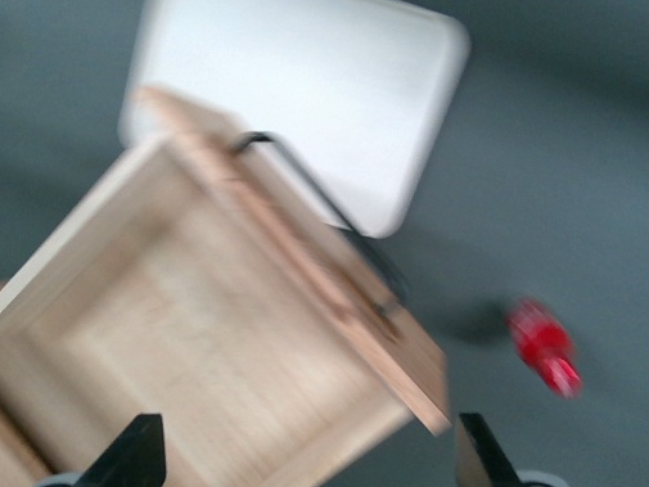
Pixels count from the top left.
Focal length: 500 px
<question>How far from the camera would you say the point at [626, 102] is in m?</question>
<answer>0.526 metres</answer>
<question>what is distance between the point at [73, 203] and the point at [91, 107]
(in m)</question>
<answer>0.134 metres</answer>
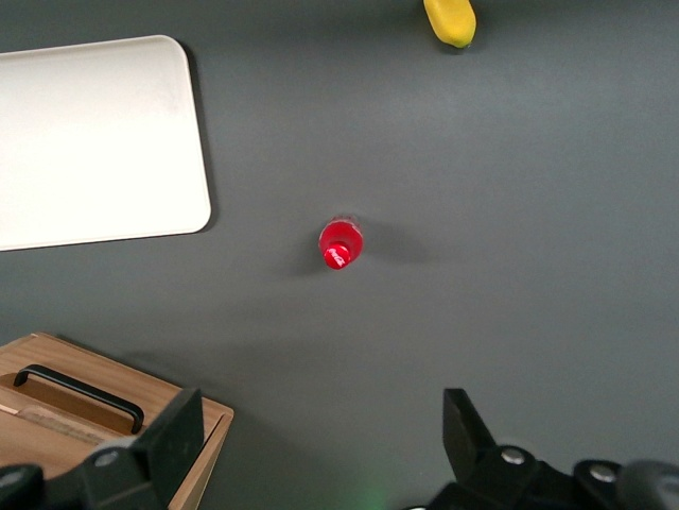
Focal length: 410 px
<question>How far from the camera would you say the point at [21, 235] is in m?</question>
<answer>0.603 metres</answer>
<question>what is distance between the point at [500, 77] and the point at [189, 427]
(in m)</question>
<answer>0.563 metres</answer>
